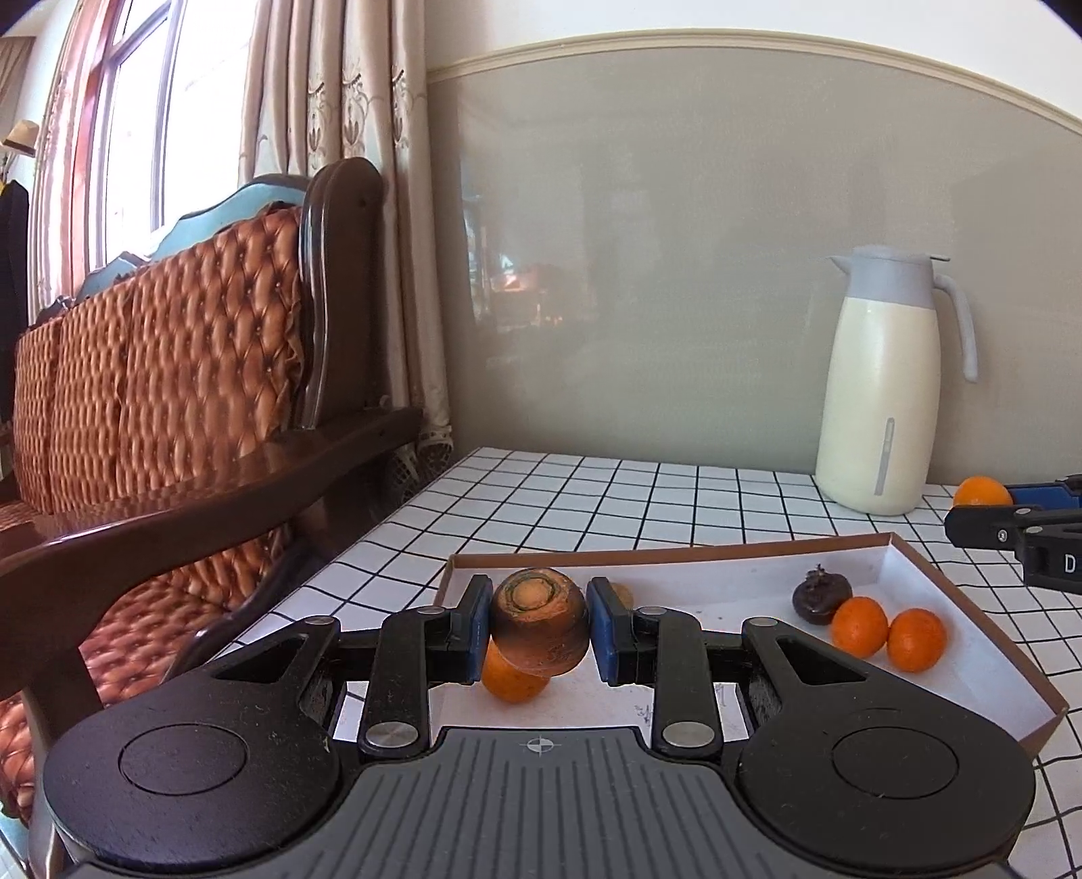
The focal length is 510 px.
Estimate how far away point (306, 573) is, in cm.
52.2
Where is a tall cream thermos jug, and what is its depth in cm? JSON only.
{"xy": [880, 407], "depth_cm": 40.5}
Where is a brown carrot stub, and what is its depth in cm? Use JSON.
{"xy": [539, 621], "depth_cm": 12.8}
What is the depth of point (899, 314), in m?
0.377
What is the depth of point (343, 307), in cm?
55.1
